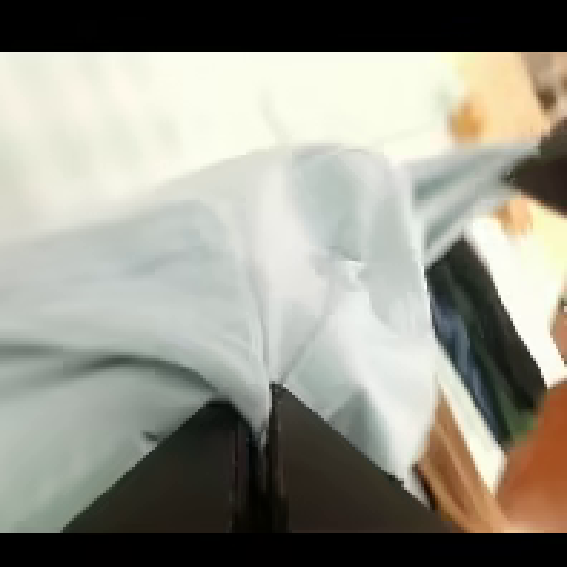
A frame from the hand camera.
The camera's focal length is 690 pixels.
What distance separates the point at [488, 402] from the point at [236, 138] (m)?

0.621 m

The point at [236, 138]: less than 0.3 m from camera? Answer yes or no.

no

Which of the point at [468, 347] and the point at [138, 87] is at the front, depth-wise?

the point at [138, 87]

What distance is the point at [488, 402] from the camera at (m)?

1.125 m

